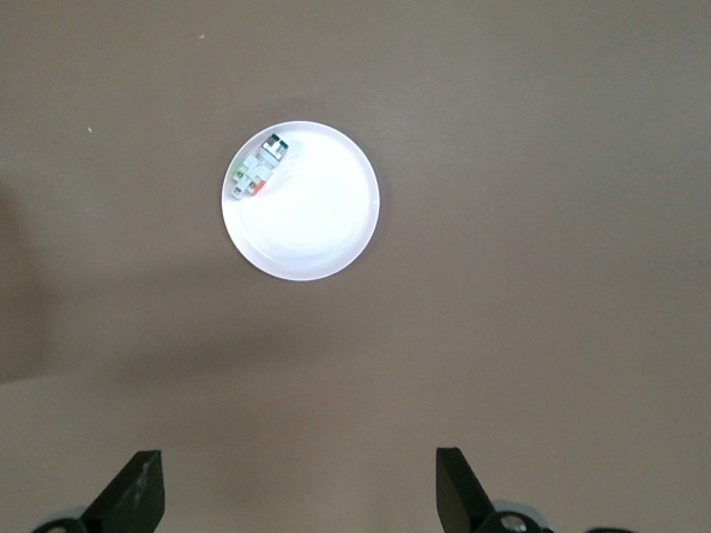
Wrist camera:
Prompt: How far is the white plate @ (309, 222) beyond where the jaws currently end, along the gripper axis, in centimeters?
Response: 41.0 cm

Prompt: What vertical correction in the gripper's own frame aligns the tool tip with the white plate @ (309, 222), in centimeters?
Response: 9.4 cm up

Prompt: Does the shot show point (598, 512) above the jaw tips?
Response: no

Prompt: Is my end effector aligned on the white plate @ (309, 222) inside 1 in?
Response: no

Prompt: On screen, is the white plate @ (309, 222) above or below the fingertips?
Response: above

